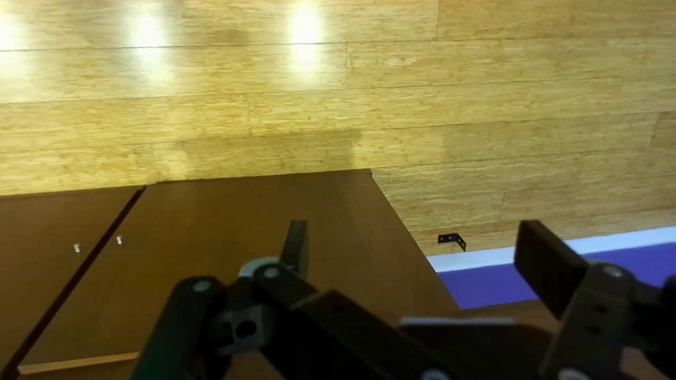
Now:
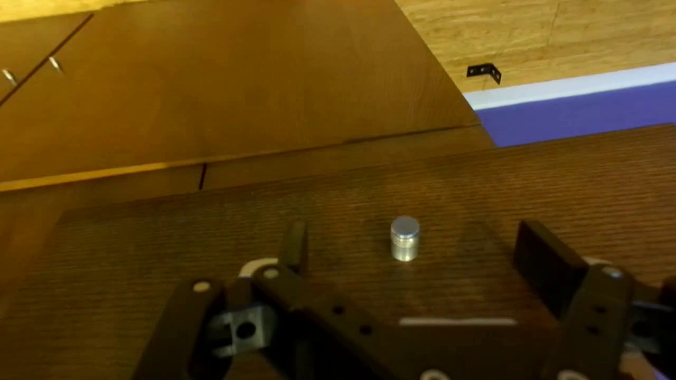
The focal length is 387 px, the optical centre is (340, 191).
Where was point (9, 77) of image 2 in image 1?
[77, 250]
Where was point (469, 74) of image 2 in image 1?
[439, 241]
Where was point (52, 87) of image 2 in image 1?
[119, 263]
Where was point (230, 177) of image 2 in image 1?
hidden
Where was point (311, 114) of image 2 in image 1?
hidden
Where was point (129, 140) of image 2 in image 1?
hidden
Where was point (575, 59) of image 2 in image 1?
hidden
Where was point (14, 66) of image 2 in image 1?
[82, 240]
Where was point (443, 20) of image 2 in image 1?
[417, 201]
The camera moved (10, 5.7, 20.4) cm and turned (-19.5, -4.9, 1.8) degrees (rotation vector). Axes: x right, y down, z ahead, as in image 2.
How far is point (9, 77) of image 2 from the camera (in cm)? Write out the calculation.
Same point in image 1: (77, 250)
Lens distortion: small
Corrected for the turn = (77, 250) rotated by (19.5, 4.9, -1.8) degrees = (122, 125)
Disparity in x = 122 - 9 = 113 px
Pixels from centre = 122 - 340 = -218 px
Depth = (focal length * move right - pixels from centre * move ahead) / disparity = (387 * 10 - (-218) * 20.4) / 113 = (3870 - (-4447.2)) / 113 = 8317.2 / 113 = 73.6 cm
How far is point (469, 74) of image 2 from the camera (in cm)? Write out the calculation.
Same point in image 1: (439, 241)
Lens distortion: small
Corrected for the turn = (439, 241) rotated by (19.5, 4.9, -1.8) degrees = (477, 103)
Disparity in y = 103 - 74 = 29 px
Pixels from centre = 103 - 191 = -88 px
Depth = (focal length * move down - pixels from centre * move ahead) / disparity = (387 * 5.7 - (-88) * 20.4) / 29 = (2205.9 - (-1795.2)) / 29 = 4001.1 / 29 = 138.0 cm
